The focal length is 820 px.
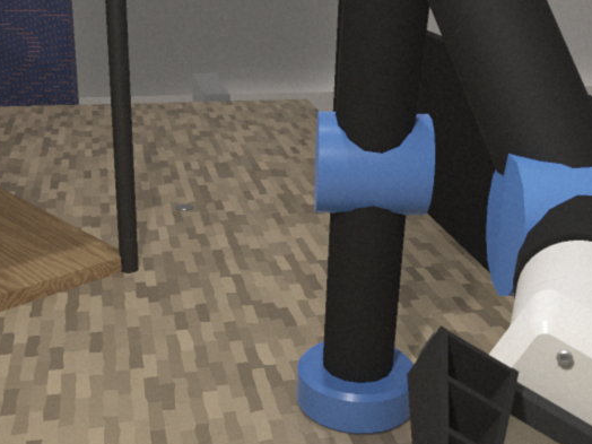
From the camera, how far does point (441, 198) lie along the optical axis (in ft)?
3.839

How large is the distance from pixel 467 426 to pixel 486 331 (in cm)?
54.3

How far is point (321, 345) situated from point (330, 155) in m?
0.189

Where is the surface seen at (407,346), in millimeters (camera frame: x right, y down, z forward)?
(101, 112, 742)

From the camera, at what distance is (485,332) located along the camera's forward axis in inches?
30.37

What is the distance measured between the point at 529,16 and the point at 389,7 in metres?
0.109

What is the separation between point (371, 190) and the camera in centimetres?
55.5

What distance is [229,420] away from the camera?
62.6 centimetres

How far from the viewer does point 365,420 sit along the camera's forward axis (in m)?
0.607

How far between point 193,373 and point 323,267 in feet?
0.832

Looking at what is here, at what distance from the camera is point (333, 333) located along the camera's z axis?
2.012ft

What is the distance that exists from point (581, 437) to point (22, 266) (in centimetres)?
68.3

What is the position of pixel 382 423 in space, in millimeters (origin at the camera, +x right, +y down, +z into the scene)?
(65, 150, 611)

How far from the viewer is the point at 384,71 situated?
0.518 m

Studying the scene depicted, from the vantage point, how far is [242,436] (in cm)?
60.8

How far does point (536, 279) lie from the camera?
12.79 inches

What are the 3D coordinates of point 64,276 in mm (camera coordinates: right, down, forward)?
(-233, 55, 820)
